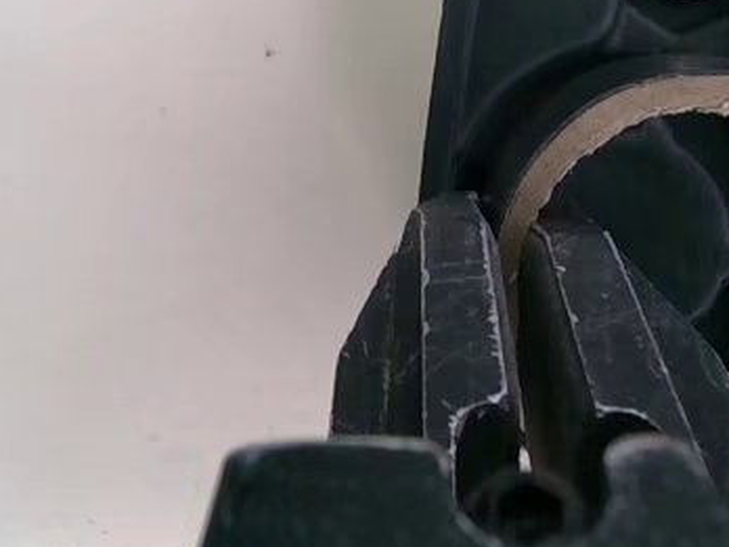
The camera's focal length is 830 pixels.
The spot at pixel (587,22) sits 11.7 cm from the camera.
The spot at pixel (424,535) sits 5.5 cm from the camera.
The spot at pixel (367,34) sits 14.3 cm from the camera.
